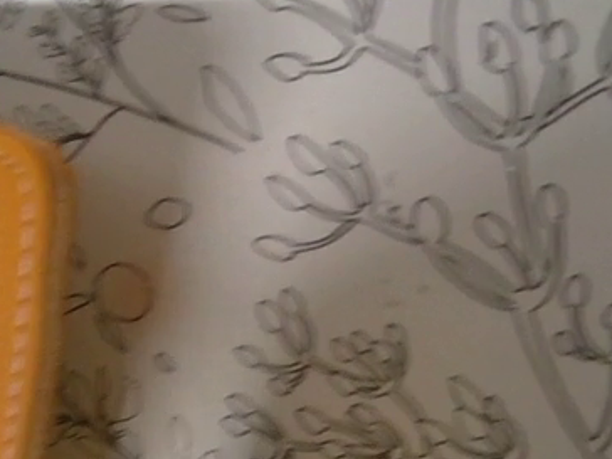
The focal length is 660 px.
1. How far does point [437, 426] lie from the point of view of this shot?
[A] 14 centimeters
[B] 9 centimeters
B
2. What distance is point [256, 106] from the camera at?
[A] 9 centimeters
[B] 4 centimeters
A
3. So how far away from us is point [437, 145] in this picture?
[A] 15 centimeters
[B] 8 centimeters
[C] 29 centimeters
B
4. the camera and point [565, 224] less than 10 centimeters apart?
[A] Yes
[B] No
A
5. Estimate depth: point [214, 357].
[A] 14 centimeters
[B] 9 centimeters
[C] 34 centimeters
[D] 22 centimeters
B
6. What's the camera depth reading for point [540, 9]?
[A] 8 centimeters
[B] 3 centimeters
[C] 5 centimeters
A
7. Range to point [305, 404]?
[A] 13 centimeters
[B] 9 centimeters
B
